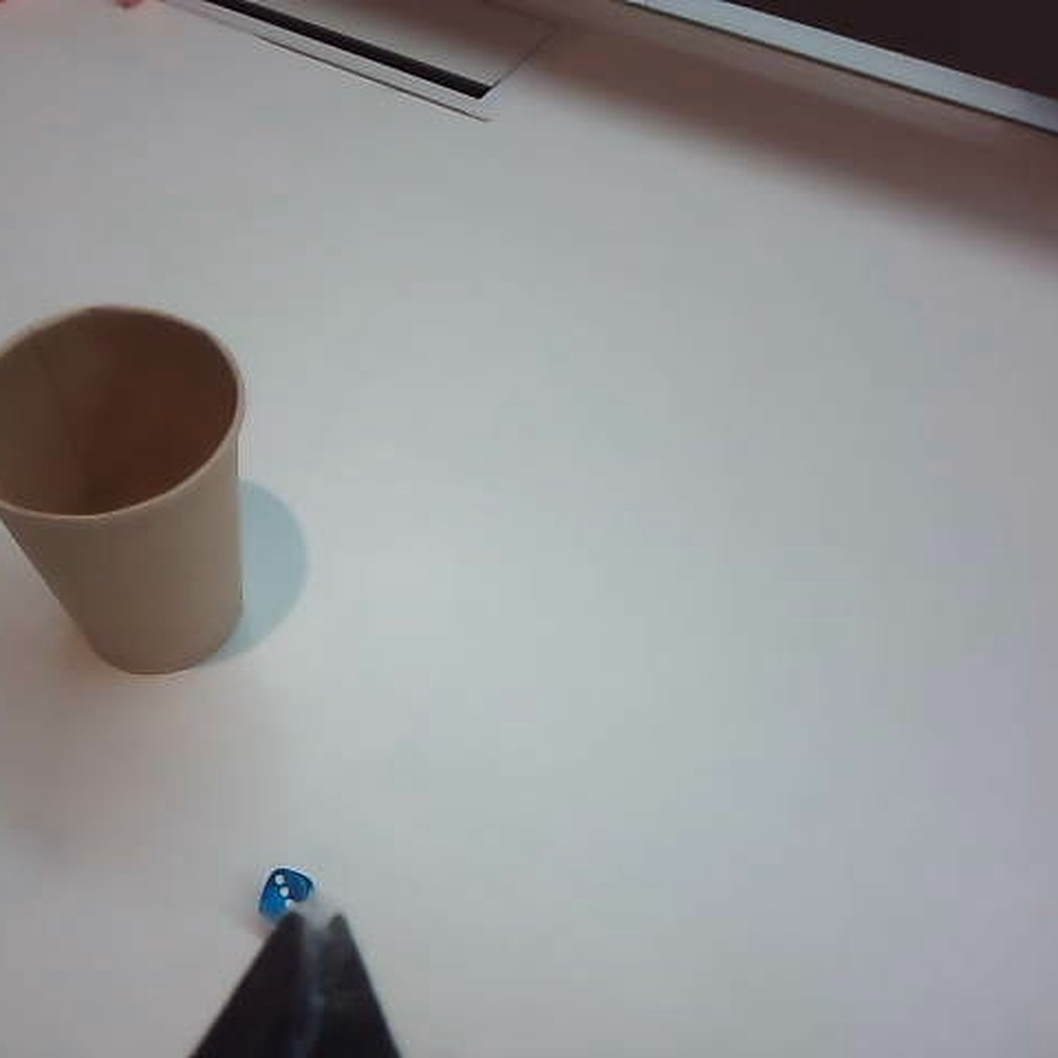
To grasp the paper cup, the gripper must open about 6.9 cm.
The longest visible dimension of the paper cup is 10.0 cm.
